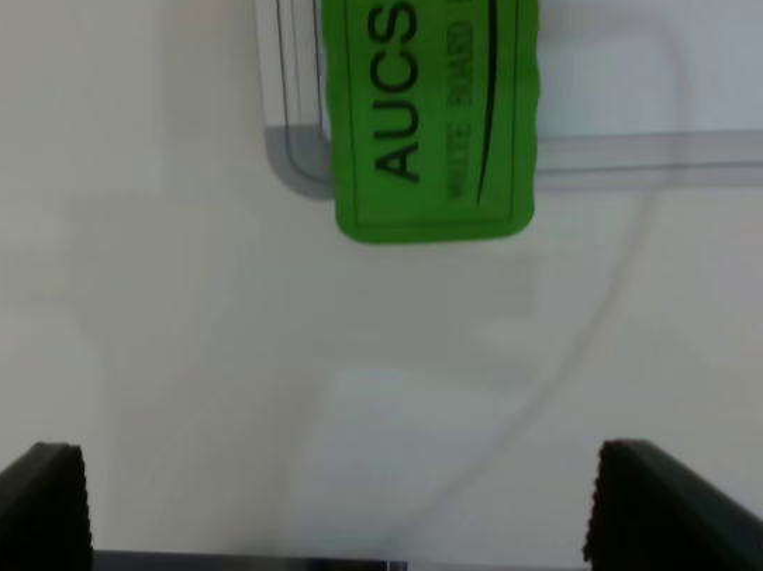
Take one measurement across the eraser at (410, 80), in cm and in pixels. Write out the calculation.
True size ≈ 5.6 cm
Endpoints: (327, 80), (539, 80)
Size in the image = 539 - 327 = 212 px
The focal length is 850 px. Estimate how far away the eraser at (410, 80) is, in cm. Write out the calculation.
Distance from the camera = focal length · true size / size in the image = 850 · 5.6 / 212 = 22.5 cm
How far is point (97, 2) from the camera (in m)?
0.253
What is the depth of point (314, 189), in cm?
27.0
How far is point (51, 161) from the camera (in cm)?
27.6
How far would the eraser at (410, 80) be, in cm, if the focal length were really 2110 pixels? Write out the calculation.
Distance from the camera = focal length · true size / size in the image = 2110 · 5.6 / 212 = 55.7 cm
